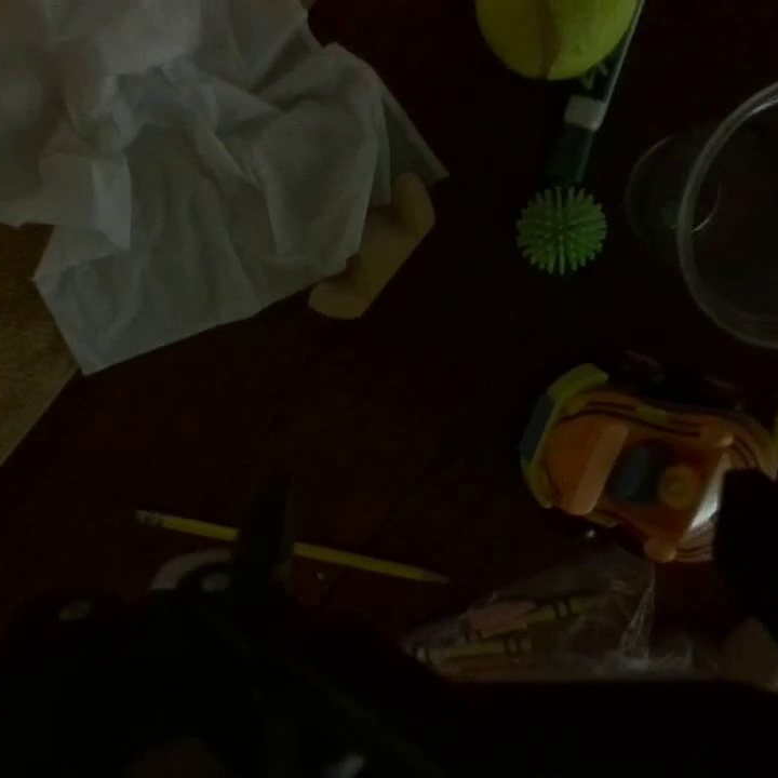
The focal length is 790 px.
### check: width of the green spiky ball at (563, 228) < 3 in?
Yes.

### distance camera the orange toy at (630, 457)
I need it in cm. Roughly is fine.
36

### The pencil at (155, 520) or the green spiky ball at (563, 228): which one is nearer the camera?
green spiky ball

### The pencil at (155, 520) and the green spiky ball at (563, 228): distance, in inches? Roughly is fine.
10

